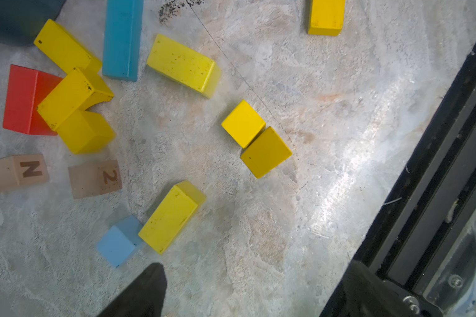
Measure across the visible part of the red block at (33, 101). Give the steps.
Real size ≈ 5.8 cm
Edge pixels: (29, 134), (37, 70)
Size in pixels = sqrt((37 - 29)^2 + (134 - 70)^2) = 64 px
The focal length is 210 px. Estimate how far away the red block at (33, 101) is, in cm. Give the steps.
Distance = focal length * real size / size in pixels = 210 * 5.8 / 64 = 19.0 cm
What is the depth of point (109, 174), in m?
0.210
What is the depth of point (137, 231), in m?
0.214
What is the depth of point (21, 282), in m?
0.238
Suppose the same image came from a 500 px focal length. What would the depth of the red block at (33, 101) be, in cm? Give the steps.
Distance = focal length * real size / size in pixels = 500 * 5.8 / 64 = 45.3 cm
